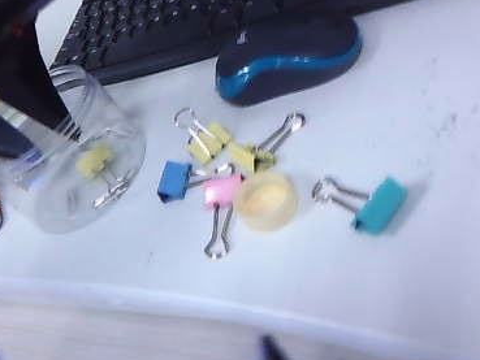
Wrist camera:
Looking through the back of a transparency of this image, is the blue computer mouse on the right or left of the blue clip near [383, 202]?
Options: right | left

right

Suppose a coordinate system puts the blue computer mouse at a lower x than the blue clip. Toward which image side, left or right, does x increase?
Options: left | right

right

